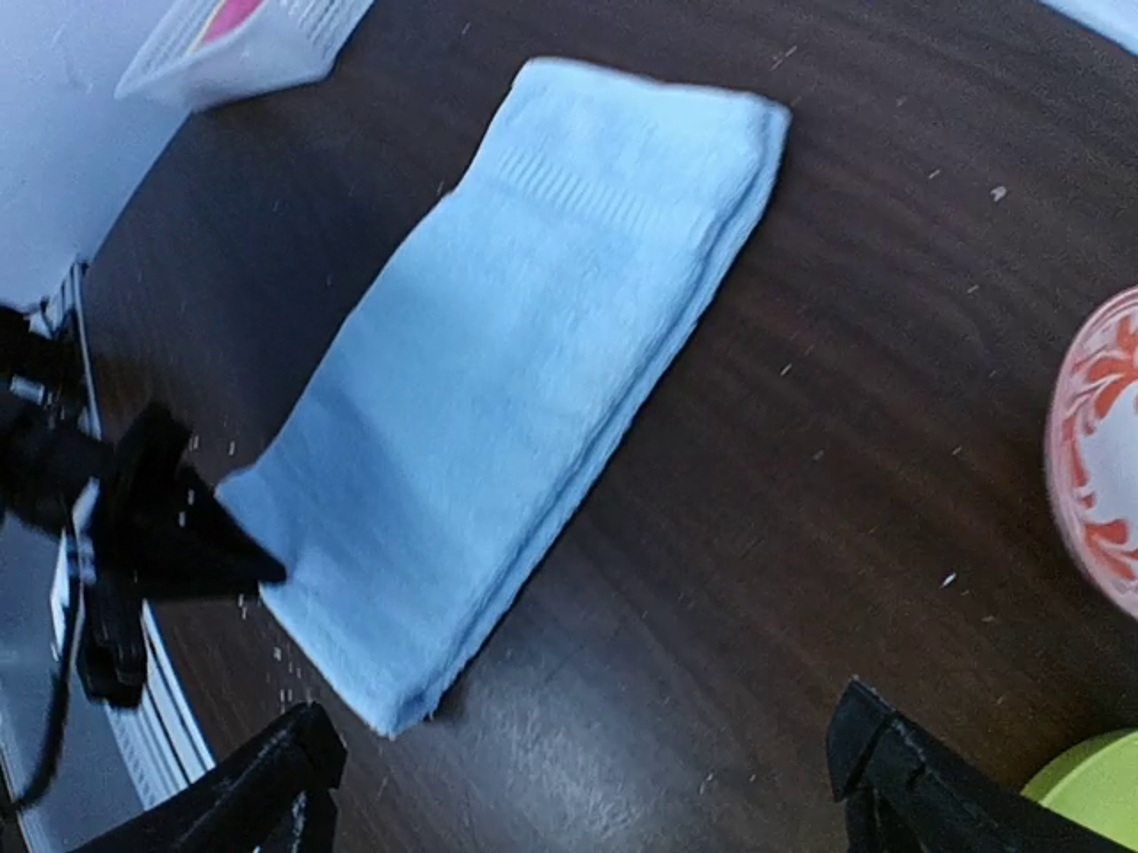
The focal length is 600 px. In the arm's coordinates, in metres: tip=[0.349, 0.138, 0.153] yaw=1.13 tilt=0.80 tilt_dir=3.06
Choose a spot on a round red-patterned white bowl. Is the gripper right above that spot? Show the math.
Round red-patterned white bowl: pixel (1092, 422)
Going straight down, the gripper lands at: (714, 667)
Error right in the image ≈ 0.140 m
Error up in the image ≈ 0.064 m
Image right, in the arm's axes = (cos(yaw), sin(yaw)) = (cos(1.13), sin(1.13)) = (0.427, 0.904)
Image up, in the arm's axes = (-sin(yaw), cos(yaw)) = (-0.904, 0.427)
Move = error right * image right + error up * image up = 0.140 * (0.427, 0.904) + 0.064 * (-0.904, 0.427) = (0.002, 0.154) m
New position = tip + move = (0.349, 0.138) + (0.002, 0.154) = (0.351, 0.292) m
Length of the move = sqrt(0.002^2 + 0.154^2) = 0.154 m
Lined up (within 0.02 m)? 0.154 >= 0.02, so no
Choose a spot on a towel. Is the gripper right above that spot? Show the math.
Towel: pixel (480, 386)
Going straight down, the gripper lands at: (714, 667)
Error right in the image ≈ -0.099 m
Error up in the image ≈ 0.129 m
Image right, in the arm's axes = (cos(yaw), sin(yaw)) = (cos(1.13), sin(1.13)) = (0.427, 0.904)
Image up, in the arm's axes = (-sin(yaw), cos(yaw)) = (-0.904, 0.427)
Move = error right * image right + error up * image up = -0.099 * (0.427, 0.904) + 0.129 * (-0.904, 0.427) = (-0.159, -0.034) m
New position = tip + move = (0.349, 0.138) + (-0.159, -0.034) = (0.190, 0.104) m
Length of the move = sqrt((-0.159)^2 + (-0.034)^2) = 0.163 m
Lined up (within 0.02 m)? 0.163 >= 0.02, so no
